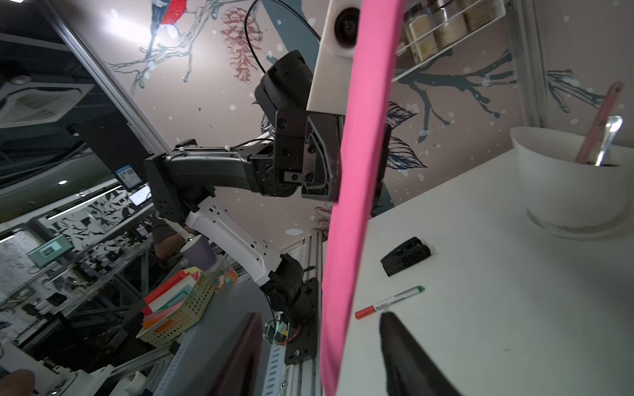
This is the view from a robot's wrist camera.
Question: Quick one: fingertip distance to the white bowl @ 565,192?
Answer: 17.2 in

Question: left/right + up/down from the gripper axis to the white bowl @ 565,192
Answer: right: 14.3 in and down: 2.2 in

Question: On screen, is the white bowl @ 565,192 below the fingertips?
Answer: no

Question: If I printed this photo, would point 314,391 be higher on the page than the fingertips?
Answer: no

